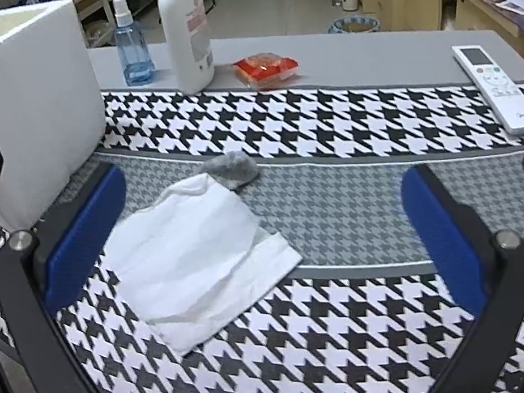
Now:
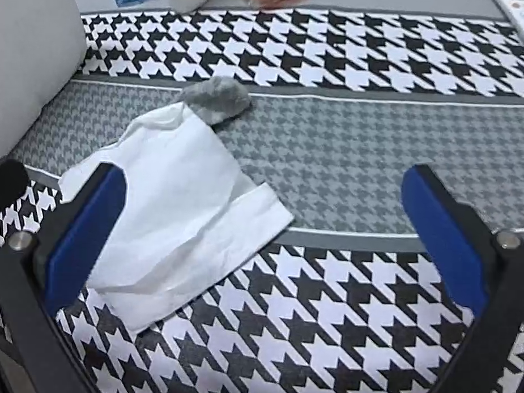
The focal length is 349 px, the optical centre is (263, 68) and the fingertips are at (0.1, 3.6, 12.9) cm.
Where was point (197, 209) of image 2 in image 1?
[227, 254]
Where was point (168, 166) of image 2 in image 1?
[200, 223]
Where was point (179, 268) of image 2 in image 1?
[216, 300]
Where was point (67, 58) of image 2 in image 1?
[92, 134]
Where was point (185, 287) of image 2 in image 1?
[222, 314]
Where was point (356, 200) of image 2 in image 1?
[349, 242]
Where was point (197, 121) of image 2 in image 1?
[220, 187]
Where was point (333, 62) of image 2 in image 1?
[323, 134]
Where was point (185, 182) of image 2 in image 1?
[216, 234]
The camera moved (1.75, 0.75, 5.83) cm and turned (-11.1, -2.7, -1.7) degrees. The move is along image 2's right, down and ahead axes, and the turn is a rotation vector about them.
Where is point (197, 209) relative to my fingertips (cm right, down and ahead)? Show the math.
Match in image 1: (227, 254)
Lens distortion: large, but it has little effect on this depth
Corrected for the turn = (227, 254) rotated by (11.1, 2.7, 1.7) degrees = (242, 173)
Shift in x = 242 - 197 = 45 px
Pixels from centre = 242 - 263 = -21 px
Depth = (focal length * move right - pixels from centre * move ahead) / shift = (349 * 1.75 - (-21) * 5.83) / 45 = (610.75 - (-122.43)) / 45 = 733.18 / 45 = 16.3 cm
Right of the camera ≈ -3.3 cm
Down from the camera ≈ 7.1 cm
From the fingertips = (right, down, depth) - fingertips = (-3.3, 7.1, 16.3) - (0.1, 3.6, 12.9) = (-3.4, 3.5, 3.4) cm
Would closing now pinch that exact spot? no
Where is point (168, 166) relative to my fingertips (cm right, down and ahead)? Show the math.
Match in image 1: (200, 223)
Lens distortion: large, but it has little effect on this depth
Corrected for the turn = (200, 223) rotated by (11.1, 2.7, 1.7) degrees = (217, 145)
Shift in x = 217 - 168 = 49 px
Pixels from centre = 217 - 263 = -46 px
Depth = (focal length * move right - pixels from centre * move ahead) / shift = (349 * 1.75 - (-46) * 5.83) / 49 = (610.75 - (-268.18)) / 49 = 878.93 / 49 = 17.9 cm
Right of the camera ≈ -5.1 cm
Down from the camera ≈ 5.3 cm
From the fingertips = (right, down, depth) - fingertips = (-5.1, 5.3, 17.9) - (0.1, 3.6, 12.9) = (-5.2, 1.7, 5.0) cm
Would closing now pinch that exact spot? no
